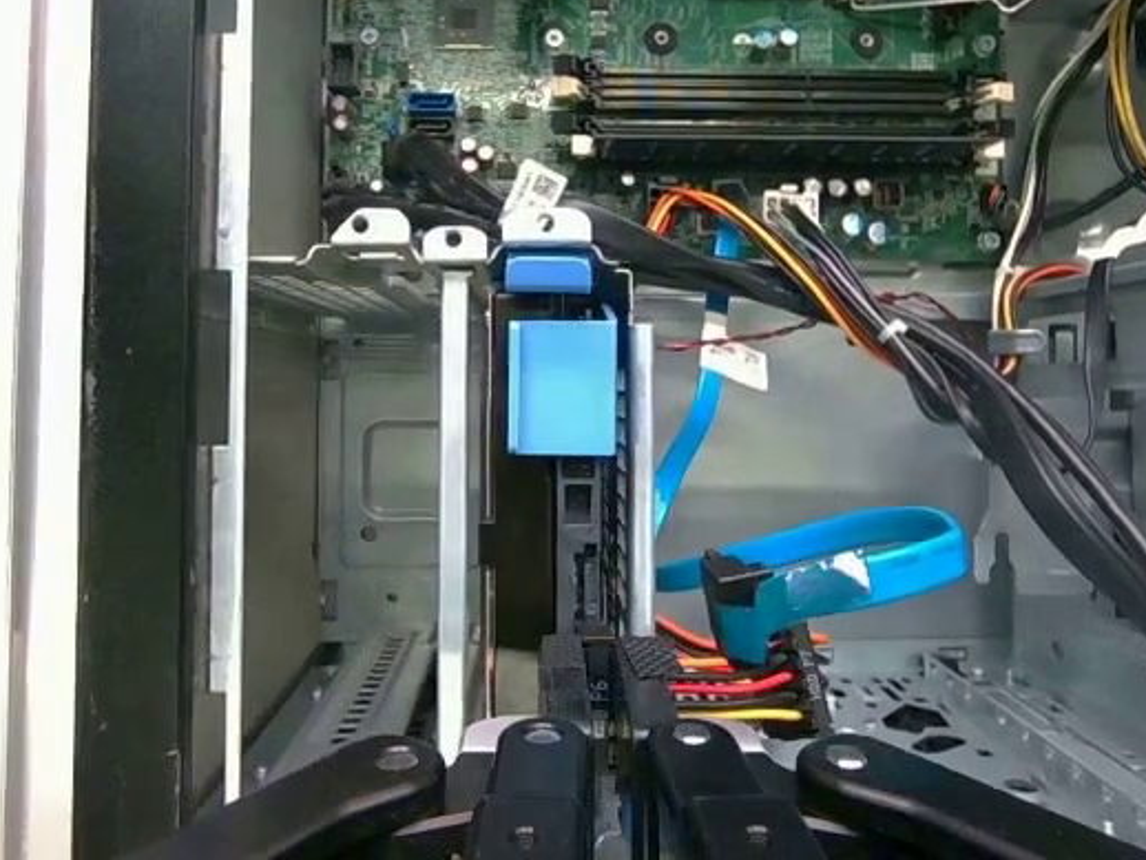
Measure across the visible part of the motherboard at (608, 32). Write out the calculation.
Real span ≈ 24.2 cm
Edge pixels: (332, 32), (1001, 32)
Span in pixels = 1001 - 332 = 669 px
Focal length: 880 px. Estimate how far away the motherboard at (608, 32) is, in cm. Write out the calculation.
Distance from the camera = focal length · real span / span in pixels = 880 · 24.2 / 669 = 31.8 cm
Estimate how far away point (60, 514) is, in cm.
32.6
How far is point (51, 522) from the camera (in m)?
0.326
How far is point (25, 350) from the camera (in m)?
0.329
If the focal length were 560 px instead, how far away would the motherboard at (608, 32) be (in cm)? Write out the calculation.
Distance from the camera = focal length · real span / span in pixels = 560 · 24.2 / 669 = 20.3 cm
